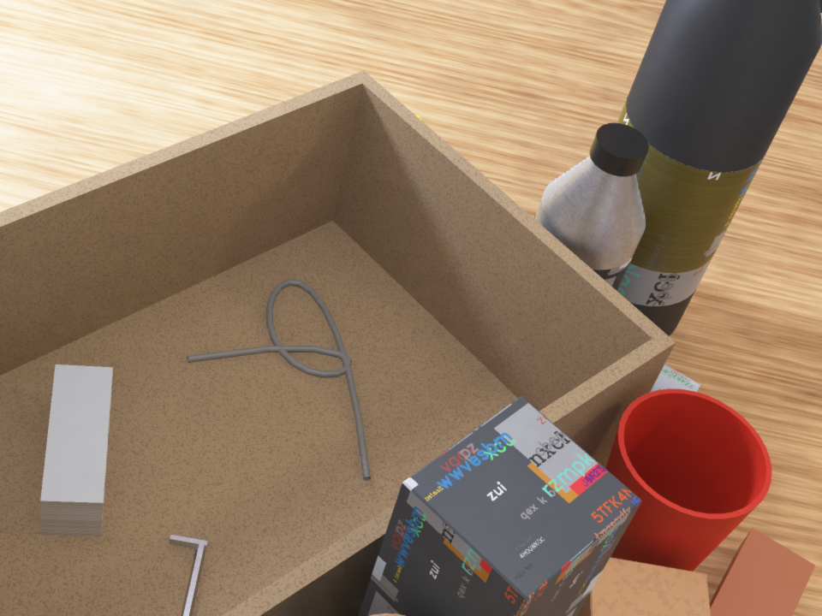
Q: Between the block at (x=76, y=452) and the cup at (x=688, y=473), how far is it? Give it in centimeters.
A: About 33.2 cm apart.
Q: What's the z-distance of the block at (x=76, y=452) from the camera? Give it in centimeters.
A: Maybe 69.6 cm.
Q: point (x=472, y=86) further from lens than the cup at (x=688, y=473)
Answer yes or no.
A: Yes
Q: What's the camera's distance to point (x=192, y=109)? Give it in centimeters.
A: I'd say 94.9 cm.
